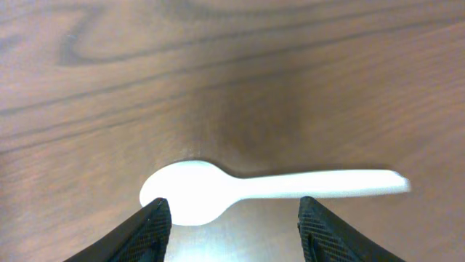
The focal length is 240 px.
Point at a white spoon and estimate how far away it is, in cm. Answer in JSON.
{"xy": [200, 190], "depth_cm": 16.1}
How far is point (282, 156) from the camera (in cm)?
15.8
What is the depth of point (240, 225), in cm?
15.7
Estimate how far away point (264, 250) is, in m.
0.15
